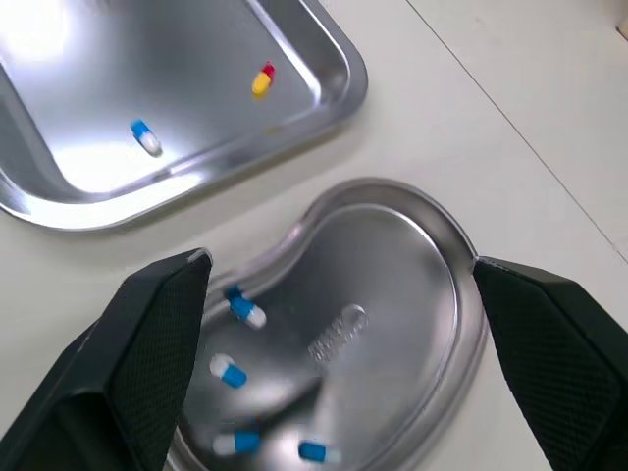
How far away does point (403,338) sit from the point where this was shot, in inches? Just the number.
8.0

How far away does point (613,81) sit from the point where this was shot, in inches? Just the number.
12.9

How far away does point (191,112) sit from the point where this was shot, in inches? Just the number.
8.7

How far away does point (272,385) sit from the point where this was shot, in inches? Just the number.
7.0

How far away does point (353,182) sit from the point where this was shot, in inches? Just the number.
8.0

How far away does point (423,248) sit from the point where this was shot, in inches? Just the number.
8.7

